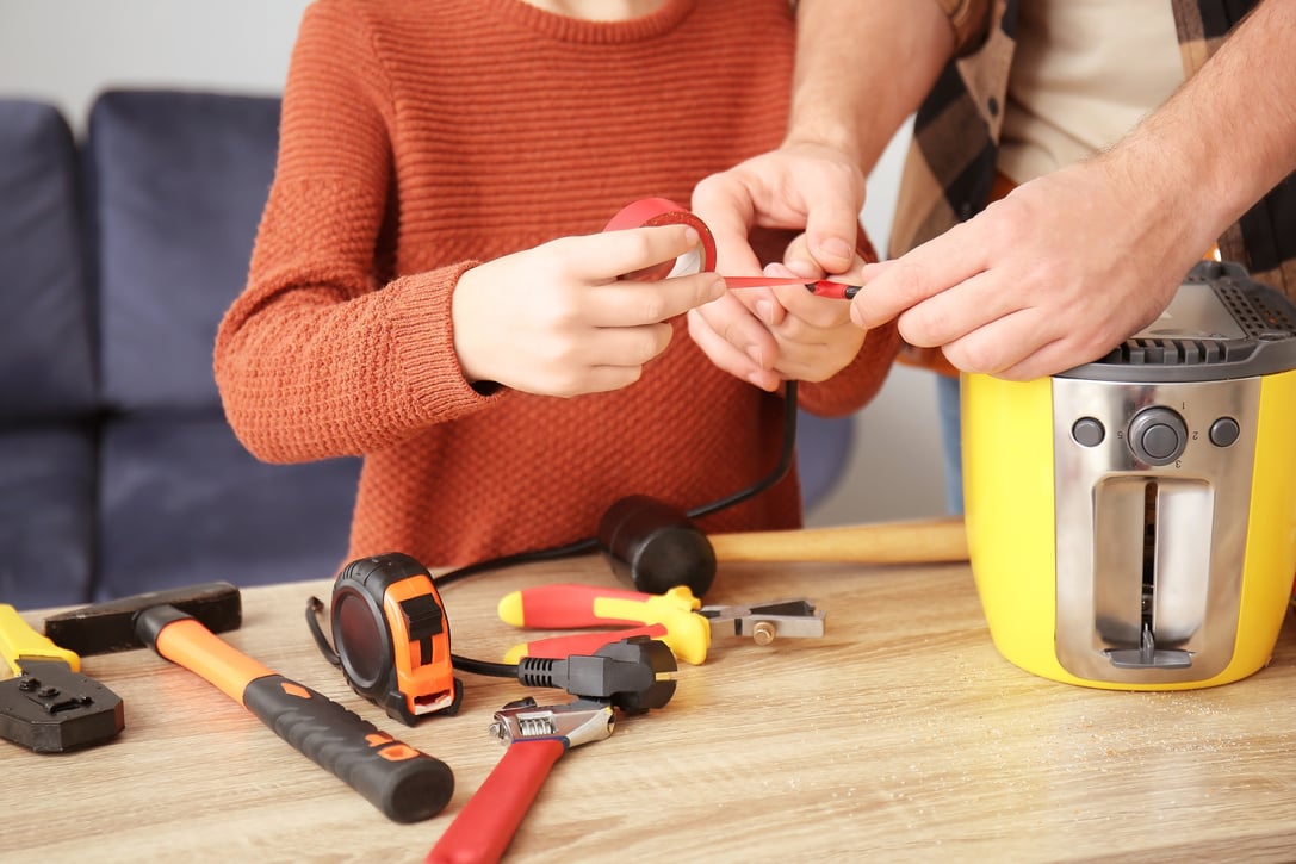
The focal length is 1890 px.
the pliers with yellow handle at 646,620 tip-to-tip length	20.0 cm
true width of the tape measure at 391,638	6.9 cm
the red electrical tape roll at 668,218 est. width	6.5 cm
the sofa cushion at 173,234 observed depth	261.5 cm
